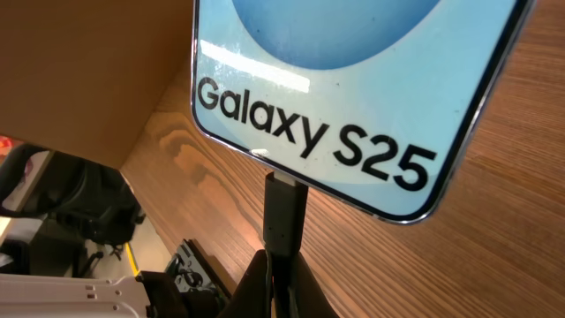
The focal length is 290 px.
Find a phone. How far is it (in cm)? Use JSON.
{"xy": [342, 85], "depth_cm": 5.9}
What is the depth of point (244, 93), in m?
0.073
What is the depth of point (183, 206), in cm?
60.0
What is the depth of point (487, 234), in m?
0.299
